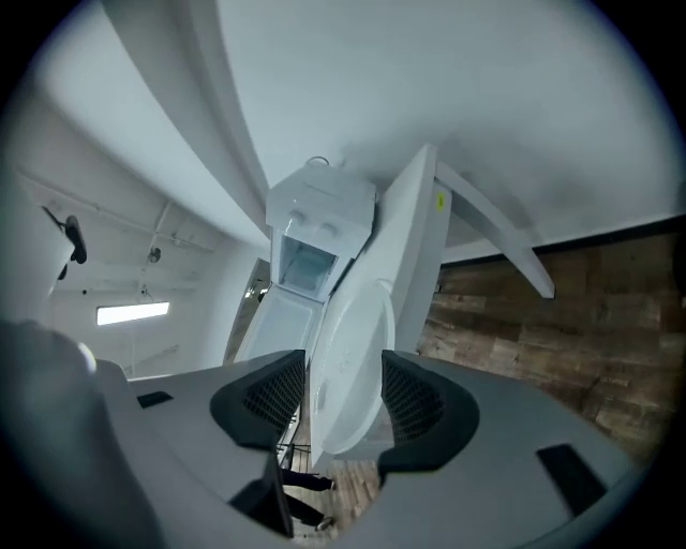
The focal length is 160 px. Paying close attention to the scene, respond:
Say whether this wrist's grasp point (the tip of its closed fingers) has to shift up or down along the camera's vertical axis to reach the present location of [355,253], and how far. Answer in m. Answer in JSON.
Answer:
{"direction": "up", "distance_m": 0.102}

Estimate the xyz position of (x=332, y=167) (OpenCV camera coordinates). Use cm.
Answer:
(-3.3, -33.7, 45.9)

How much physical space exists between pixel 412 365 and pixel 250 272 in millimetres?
3605

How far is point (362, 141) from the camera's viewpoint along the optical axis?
41.3cm

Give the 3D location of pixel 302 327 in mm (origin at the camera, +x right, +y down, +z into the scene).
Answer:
(-158, 208, 604)

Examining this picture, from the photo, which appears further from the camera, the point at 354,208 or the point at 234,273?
the point at 234,273

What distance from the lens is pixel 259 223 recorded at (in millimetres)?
1196

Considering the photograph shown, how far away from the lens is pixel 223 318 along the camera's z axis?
2926 millimetres

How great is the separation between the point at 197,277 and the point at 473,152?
161.74 inches

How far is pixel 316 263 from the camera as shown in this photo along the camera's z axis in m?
0.772

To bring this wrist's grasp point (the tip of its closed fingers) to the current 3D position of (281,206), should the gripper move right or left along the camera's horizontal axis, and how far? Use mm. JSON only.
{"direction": "left", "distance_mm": 128}

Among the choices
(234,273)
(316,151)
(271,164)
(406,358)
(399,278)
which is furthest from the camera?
(234,273)

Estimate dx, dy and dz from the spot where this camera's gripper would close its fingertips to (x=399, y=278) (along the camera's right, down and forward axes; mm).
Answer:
(67, -49, 61)

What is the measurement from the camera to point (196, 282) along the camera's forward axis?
2.684 metres

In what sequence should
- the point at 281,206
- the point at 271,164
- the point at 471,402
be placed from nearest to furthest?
1. the point at 471,402
2. the point at 281,206
3. the point at 271,164

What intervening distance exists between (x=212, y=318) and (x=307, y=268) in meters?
3.540

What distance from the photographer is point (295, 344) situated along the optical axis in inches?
22.10

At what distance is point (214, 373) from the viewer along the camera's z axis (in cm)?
5.1

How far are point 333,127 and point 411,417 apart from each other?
617mm

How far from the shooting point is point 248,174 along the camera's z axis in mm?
765

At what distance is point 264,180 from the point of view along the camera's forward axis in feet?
2.700

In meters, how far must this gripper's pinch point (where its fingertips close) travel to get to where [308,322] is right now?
0.548

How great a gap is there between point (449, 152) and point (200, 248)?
372.6 centimetres

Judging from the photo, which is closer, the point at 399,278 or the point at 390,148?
the point at 399,278

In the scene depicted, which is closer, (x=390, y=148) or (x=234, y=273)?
(x=390, y=148)

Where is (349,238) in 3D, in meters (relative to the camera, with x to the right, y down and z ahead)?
(0.015, -0.079, 0.352)

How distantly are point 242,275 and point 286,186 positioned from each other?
3.388m
